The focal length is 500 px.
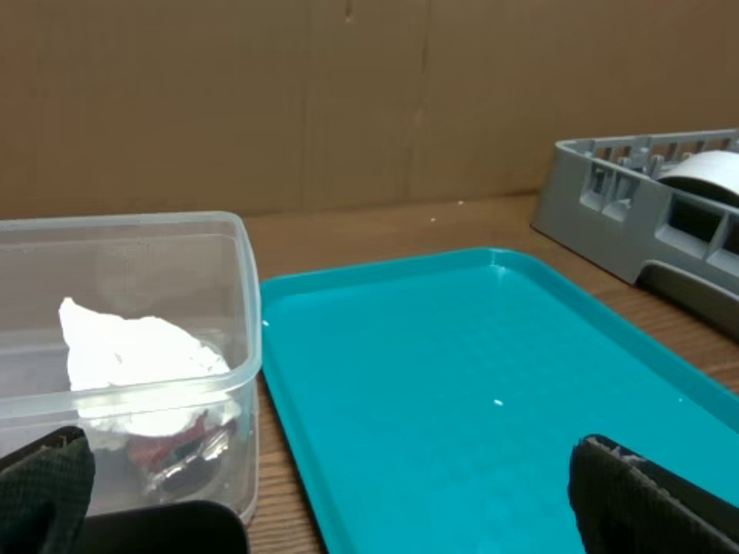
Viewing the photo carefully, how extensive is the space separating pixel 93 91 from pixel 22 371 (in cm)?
30.2

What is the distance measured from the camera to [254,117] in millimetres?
555

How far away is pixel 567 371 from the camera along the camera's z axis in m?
0.390

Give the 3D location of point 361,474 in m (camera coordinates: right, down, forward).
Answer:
(-0.005, 0.116, 0.293)

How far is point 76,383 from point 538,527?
0.265m

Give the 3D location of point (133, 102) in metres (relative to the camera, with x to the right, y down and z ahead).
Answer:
(-0.248, -0.183, 0.506)

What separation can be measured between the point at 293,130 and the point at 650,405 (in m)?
0.442

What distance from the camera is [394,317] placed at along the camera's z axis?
43.6cm

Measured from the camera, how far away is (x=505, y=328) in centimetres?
43.5

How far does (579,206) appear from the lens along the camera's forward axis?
23.15 inches

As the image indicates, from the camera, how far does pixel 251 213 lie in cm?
60.8

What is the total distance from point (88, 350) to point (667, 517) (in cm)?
29.0

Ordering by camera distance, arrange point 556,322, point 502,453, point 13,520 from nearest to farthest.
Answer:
point 13,520 → point 502,453 → point 556,322

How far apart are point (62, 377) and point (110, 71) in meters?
0.321

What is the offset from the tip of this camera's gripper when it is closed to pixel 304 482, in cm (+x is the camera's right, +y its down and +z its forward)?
(-2.8, 7.7, 17.4)

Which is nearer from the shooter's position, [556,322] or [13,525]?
[13,525]

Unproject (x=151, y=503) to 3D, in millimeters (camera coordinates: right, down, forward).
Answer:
(-100, 105, 222)

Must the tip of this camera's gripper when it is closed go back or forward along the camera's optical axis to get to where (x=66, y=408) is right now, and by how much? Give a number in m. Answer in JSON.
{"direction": "forward", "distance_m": 0.091}

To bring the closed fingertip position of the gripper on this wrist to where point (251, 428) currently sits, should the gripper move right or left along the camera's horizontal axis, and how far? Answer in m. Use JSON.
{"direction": "left", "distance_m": 0.051}

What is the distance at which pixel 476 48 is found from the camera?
1.989 feet

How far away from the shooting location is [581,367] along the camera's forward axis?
397 millimetres

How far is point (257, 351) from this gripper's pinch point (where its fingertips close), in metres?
0.132

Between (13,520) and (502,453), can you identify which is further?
(502,453)

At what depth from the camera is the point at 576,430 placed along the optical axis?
0.338 m

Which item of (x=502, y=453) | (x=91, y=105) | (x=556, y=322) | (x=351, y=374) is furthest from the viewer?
(x=91, y=105)

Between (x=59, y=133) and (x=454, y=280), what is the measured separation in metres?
0.434

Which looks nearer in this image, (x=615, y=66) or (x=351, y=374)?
(x=351, y=374)
